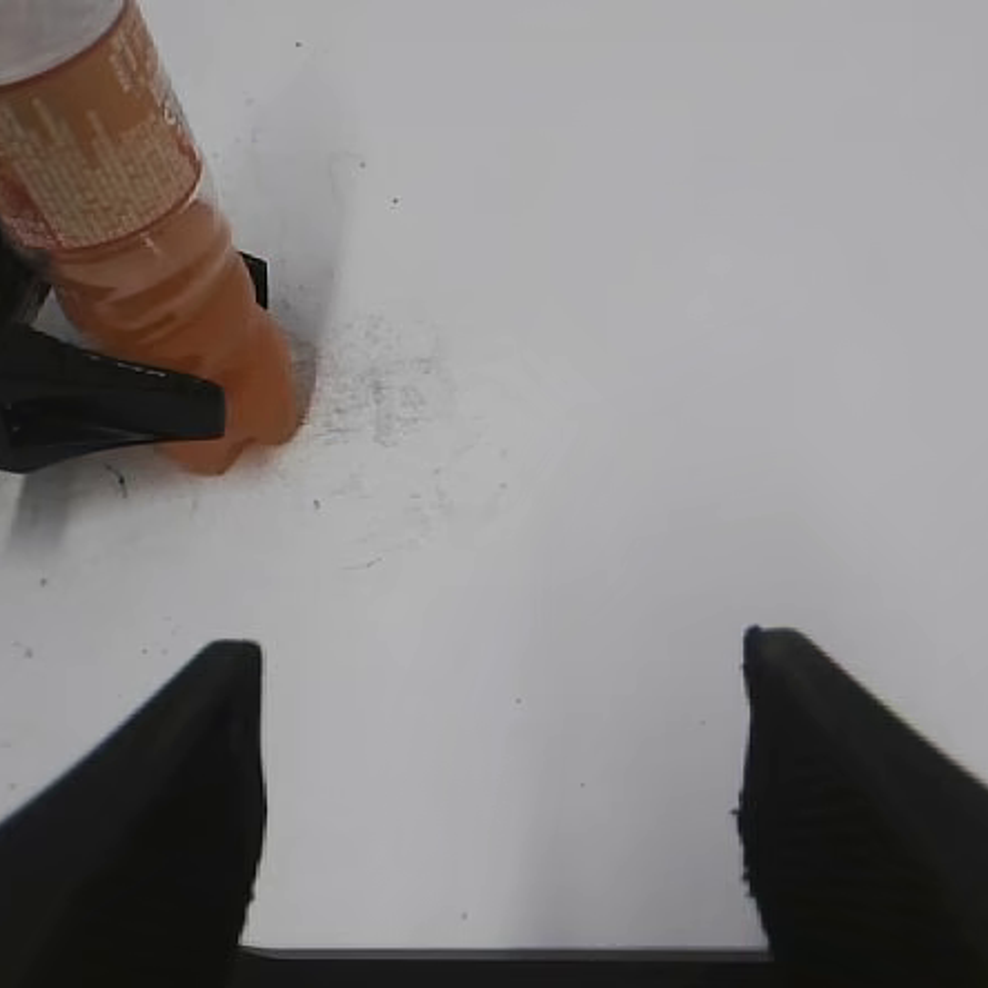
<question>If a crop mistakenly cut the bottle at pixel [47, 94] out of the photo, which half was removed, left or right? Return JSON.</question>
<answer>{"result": "left"}</answer>
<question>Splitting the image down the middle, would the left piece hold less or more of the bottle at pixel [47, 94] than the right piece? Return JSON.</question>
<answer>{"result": "more"}</answer>
